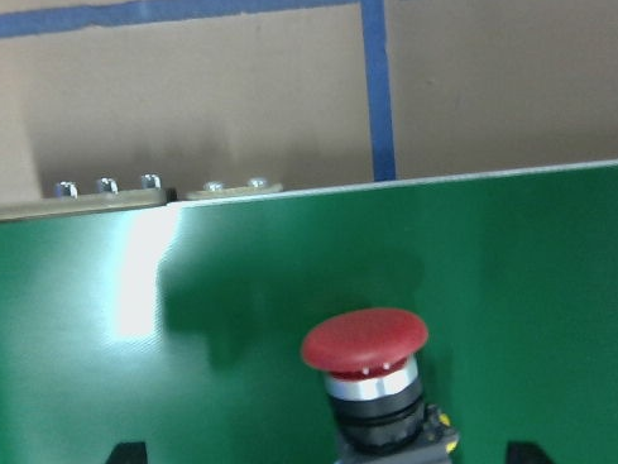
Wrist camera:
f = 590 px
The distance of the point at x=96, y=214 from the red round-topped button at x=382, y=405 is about 4 inches.
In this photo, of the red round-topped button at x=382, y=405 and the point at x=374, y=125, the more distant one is the point at x=374, y=125.
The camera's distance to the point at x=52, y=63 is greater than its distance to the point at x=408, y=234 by 2 inches.
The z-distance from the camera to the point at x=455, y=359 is 8 inches.
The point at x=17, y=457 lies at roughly 8 inches from the camera.
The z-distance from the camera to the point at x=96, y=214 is 8 inches.
